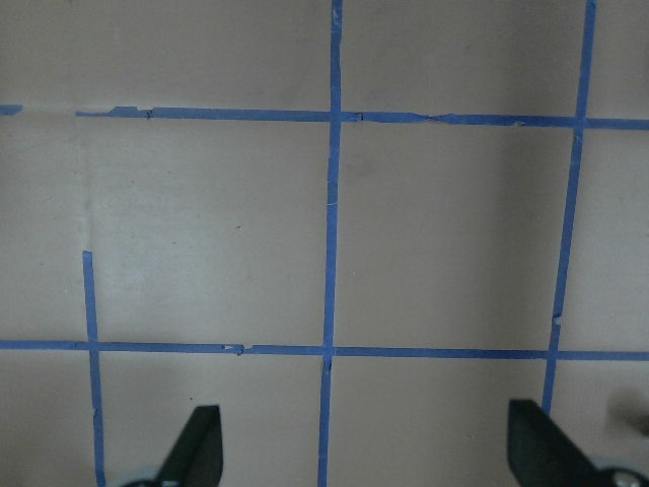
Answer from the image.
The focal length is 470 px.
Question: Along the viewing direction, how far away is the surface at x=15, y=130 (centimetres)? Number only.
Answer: 45.4

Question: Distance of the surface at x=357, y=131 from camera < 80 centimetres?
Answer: Yes

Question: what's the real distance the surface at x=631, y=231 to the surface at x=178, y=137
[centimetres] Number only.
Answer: 46.0

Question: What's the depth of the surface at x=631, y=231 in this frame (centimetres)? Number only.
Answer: 47.5

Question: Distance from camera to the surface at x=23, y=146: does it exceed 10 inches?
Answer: Yes

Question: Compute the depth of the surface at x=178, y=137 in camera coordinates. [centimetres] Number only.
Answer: 45.5

